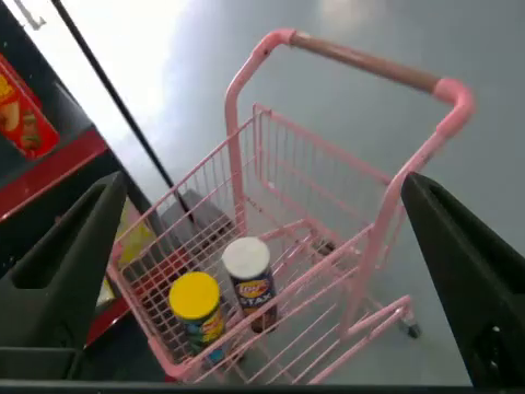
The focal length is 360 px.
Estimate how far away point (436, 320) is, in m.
1.075
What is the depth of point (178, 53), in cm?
217.2
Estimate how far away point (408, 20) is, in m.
1.934
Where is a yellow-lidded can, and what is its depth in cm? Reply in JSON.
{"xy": [195, 291], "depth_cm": 50.6}
